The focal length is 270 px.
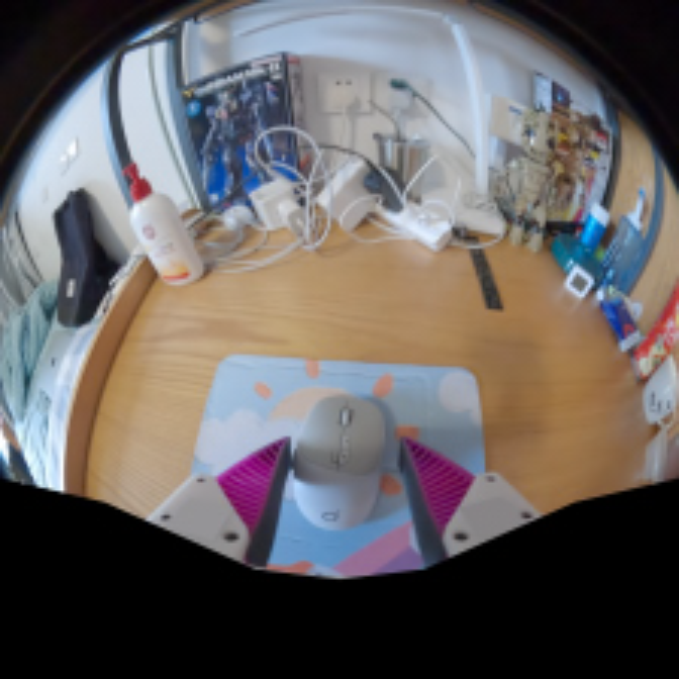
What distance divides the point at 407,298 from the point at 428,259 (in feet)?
0.27

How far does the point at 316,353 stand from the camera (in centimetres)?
26.2

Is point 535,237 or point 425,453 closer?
point 425,453

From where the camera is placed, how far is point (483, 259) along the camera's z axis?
0.33 meters

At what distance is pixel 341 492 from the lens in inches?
5.65

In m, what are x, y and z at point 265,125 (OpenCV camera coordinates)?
(-0.115, -0.326, 0.293)

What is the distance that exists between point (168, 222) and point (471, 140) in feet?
1.61

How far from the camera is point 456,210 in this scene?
362mm

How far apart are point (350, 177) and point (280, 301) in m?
0.19

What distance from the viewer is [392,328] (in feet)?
0.89

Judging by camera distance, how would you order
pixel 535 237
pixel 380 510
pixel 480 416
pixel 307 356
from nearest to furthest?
pixel 380 510
pixel 480 416
pixel 307 356
pixel 535 237

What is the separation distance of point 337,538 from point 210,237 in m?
0.47

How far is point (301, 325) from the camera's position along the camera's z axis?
11.10 inches

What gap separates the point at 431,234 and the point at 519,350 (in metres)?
0.18

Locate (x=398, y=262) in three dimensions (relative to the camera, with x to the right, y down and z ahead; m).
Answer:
(0.076, -0.099, 0.330)

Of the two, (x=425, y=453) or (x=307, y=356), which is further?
(x=307, y=356)

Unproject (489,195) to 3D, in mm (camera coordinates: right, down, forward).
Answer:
(256, -245, 350)

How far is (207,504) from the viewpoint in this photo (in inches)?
3.05

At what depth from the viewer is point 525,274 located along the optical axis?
0.31m

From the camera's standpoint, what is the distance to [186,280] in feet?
1.08

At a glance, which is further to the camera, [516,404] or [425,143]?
[425,143]

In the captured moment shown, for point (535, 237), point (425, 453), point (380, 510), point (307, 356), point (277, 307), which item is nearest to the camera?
point (425, 453)

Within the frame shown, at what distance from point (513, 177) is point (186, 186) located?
64.3 cm
